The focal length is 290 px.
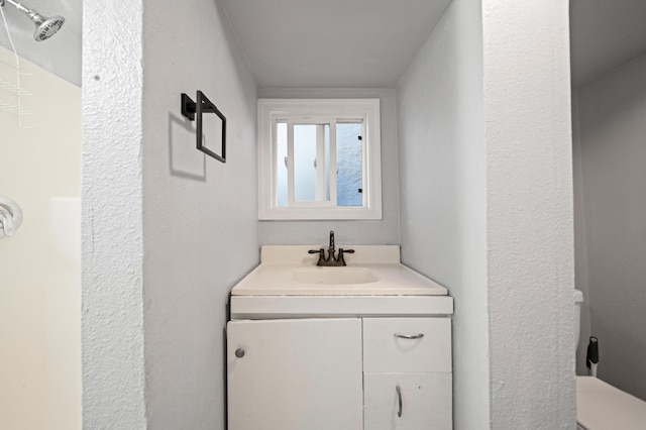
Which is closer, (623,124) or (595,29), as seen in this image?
(595,29)

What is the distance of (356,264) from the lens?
1803 mm

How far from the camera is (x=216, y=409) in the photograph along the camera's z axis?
100 cm

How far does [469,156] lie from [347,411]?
1.02m

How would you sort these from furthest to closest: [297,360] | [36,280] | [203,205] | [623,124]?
[623,124]
[36,280]
[297,360]
[203,205]

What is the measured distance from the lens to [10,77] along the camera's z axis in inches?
44.6

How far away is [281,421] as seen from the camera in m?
1.08

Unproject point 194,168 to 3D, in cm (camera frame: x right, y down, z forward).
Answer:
(-38, -14, 84)

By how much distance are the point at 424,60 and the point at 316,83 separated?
0.67 metres

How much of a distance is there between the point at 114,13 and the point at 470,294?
1.19m

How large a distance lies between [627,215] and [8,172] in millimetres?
3060

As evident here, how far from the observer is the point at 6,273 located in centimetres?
117

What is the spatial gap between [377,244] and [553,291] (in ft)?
3.59

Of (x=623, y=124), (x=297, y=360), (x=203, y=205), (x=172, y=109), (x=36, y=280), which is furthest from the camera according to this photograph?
(x=623, y=124)

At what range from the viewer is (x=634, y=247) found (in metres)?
1.60

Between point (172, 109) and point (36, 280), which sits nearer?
point (172, 109)

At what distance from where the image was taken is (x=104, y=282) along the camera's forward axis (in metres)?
0.58

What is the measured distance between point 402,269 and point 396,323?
1.85 ft

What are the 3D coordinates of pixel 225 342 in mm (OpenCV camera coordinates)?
(-378, 496, 1108)

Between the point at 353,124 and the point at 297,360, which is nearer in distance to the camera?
the point at 297,360

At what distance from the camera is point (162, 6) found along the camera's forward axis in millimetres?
659

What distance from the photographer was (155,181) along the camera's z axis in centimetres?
63

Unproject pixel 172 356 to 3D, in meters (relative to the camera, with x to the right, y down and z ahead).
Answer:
(-0.37, 0.35, 0.69)
